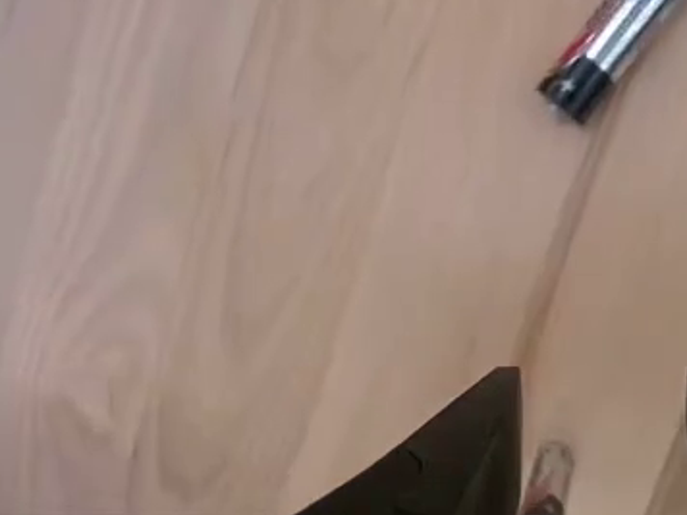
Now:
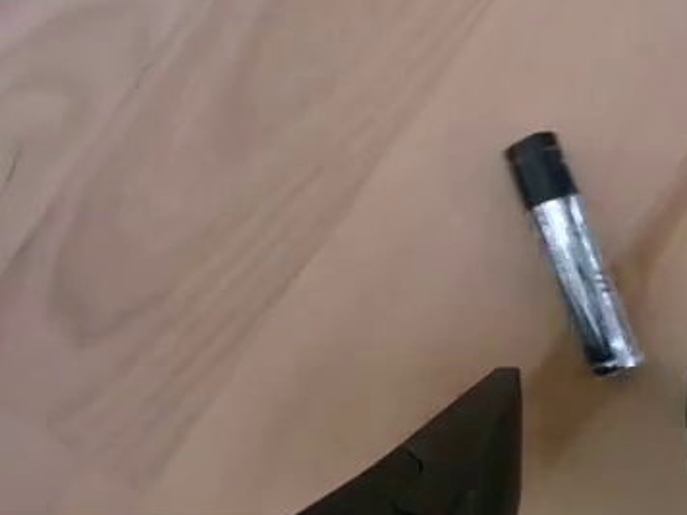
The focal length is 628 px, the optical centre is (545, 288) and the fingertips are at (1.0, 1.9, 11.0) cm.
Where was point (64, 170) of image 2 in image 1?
[143, 393]
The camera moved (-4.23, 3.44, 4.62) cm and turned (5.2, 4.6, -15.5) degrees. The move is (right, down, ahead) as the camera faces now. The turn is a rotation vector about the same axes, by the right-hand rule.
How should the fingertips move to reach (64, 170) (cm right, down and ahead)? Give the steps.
Match in image 1: (143, 393)
Lens distortion: small
Corrected for the turn = (143, 393) rotated by (-5.2, -4.6, 15.5) degrees = (40, 333)
Shift in y = 333 − 170 = 163 px
Pixels from centre = 333 − 288 = 45 px
Depth = (focal length × move down − pixels from centre × move ahead) / shift = (628 × 3.44 − 45 × 4.62) / 163 = (2160.32 − 207.9) / 163 = 1952.42 / 163 = 12.0 cm
Right of the camera = (x − centre x) × depth / focal length = (64 − 545) × 12.0 / 628 = -9.2 cm
Down from the camera = (y − centre y) × depth / focal length = (170 − 288) × 12.0 / 628 = -2.3 cm
Offset = (right, down, depth) − fingertips = (-9.2, -2.3, 12.0) − (1.0, 1.9, 11.0) = (-10.2, -4.2, 1.0) cm
If I closed now, would that point be between the fingertips? no
